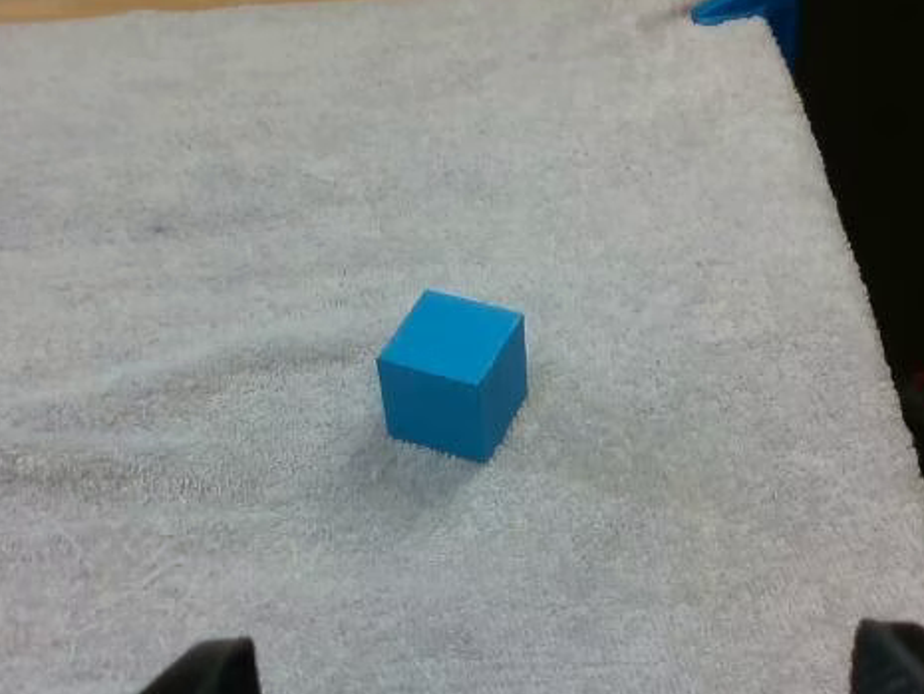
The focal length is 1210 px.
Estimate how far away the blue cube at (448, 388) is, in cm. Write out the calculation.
Actual span: about 5.5 cm
Edge pixels: (431, 446), (474, 301)
Apparent span = sqrt((474 - 431)^2 + (446 - 301)^2) = 151 px
Distance from the camera = focal length * actual span / apparent span = 1210 * 5.5 / 151 = 44.1 cm
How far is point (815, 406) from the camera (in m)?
0.45
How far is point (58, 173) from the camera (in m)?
0.57
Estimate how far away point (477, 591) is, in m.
0.40
